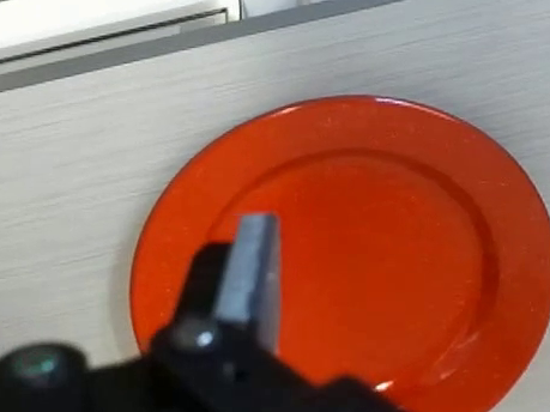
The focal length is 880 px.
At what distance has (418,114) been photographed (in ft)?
1.60

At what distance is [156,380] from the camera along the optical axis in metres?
0.12

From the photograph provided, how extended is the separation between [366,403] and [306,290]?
45.6 cm

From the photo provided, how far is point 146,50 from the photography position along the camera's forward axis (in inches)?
19.95

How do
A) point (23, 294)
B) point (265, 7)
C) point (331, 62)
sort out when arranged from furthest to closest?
point (265, 7)
point (23, 294)
point (331, 62)

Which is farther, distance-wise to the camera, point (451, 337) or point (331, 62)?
point (451, 337)

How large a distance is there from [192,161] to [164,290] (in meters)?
0.09

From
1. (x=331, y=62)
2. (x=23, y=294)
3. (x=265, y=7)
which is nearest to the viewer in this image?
(x=331, y=62)

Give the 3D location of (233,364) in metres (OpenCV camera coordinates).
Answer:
(-0.005, 0.020, 0.114)

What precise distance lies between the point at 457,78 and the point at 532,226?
105 millimetres

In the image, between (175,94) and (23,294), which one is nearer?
(175,94)

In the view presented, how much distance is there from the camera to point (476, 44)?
48.9cm

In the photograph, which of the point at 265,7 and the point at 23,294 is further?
the point at 265,7

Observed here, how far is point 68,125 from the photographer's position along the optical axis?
50.9 centimetres

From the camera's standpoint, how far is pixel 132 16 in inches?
36.63

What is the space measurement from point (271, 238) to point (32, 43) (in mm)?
824

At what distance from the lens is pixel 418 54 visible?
0.49m

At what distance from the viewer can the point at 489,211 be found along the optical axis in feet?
1.72

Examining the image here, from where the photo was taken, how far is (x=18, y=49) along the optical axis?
0.91m

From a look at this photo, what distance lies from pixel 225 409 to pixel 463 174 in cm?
42.3

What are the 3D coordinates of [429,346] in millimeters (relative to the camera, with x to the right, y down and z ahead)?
(101, 91, 571)

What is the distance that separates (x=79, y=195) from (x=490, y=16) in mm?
260

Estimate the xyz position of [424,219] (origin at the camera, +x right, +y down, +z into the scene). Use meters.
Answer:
(0.092, 0.008, 0.533)
